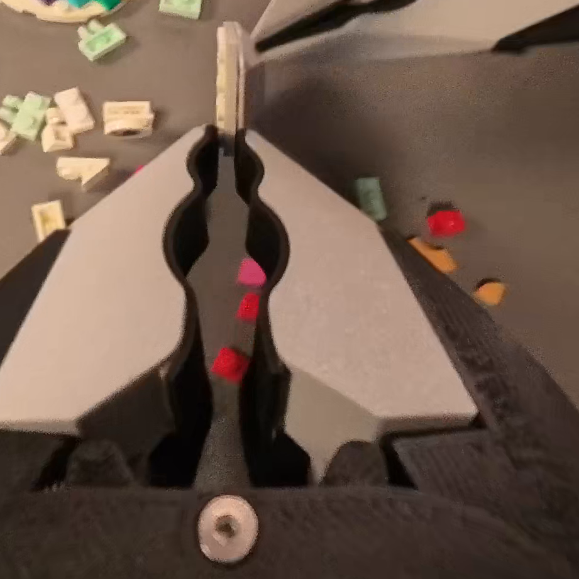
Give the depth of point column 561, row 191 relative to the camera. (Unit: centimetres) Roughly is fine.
23 centimetres
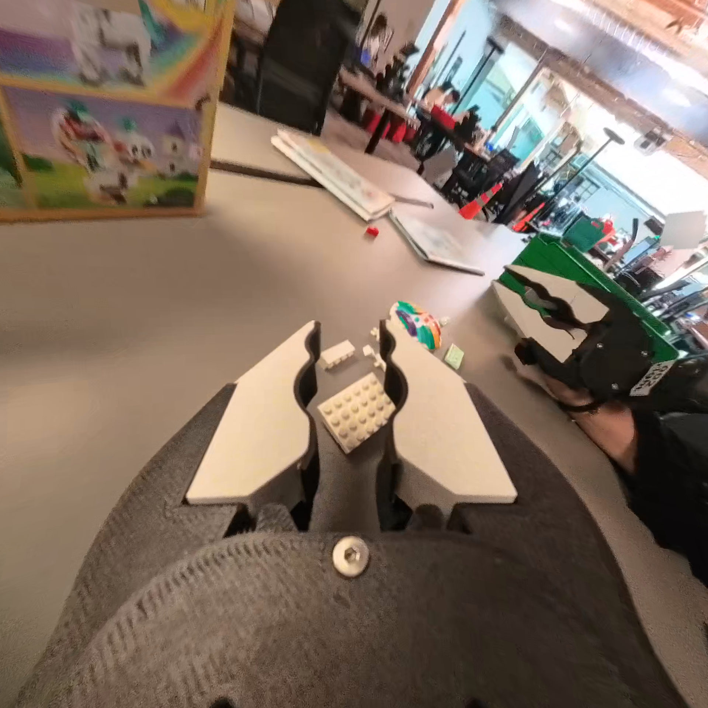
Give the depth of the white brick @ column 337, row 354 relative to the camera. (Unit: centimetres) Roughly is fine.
21 centimetres
